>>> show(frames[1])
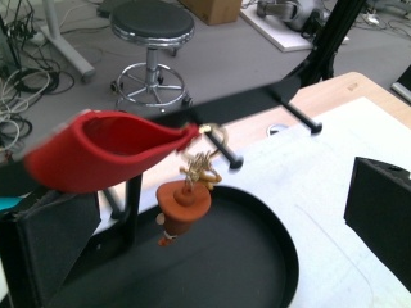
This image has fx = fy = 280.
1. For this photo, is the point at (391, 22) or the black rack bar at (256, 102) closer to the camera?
The closer one is the black rack bar at (256, 102).
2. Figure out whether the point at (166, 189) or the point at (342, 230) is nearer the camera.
The point at (166, 189) is closer to the camera.
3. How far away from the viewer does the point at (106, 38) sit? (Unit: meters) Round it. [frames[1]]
Looks like 1.73 meters.
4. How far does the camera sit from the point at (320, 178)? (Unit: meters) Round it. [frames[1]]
Its depth is about 0.41 meters.
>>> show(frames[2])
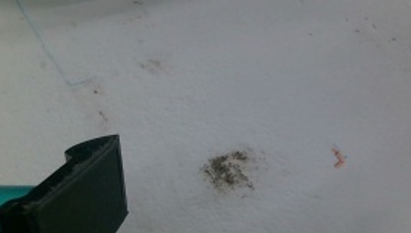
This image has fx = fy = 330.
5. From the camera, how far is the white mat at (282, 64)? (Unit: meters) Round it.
The depth is 0.20 meters.
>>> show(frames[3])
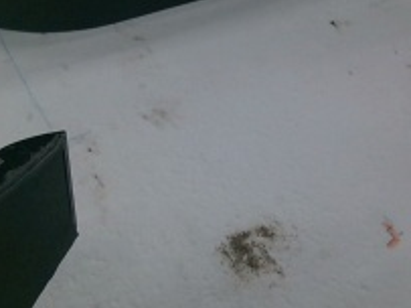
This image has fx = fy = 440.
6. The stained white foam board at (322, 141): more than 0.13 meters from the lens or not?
Yes.
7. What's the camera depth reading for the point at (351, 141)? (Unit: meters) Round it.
Somewhere near 0.20 meters.
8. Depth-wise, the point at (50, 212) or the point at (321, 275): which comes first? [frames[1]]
The point at (50, 212), by the look of it.
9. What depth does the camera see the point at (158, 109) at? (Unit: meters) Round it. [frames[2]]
Approximately 0.17 meters.
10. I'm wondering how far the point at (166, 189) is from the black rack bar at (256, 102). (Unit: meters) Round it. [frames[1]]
Straight line: 0.09 meters.
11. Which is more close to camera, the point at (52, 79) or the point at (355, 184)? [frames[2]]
The point at (355, 184), it seems.
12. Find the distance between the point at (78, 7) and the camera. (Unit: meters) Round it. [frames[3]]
0.22 meters, roughly.
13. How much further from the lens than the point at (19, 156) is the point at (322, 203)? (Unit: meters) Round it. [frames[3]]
The point at (322, 203) sits 0.09 meters further back.
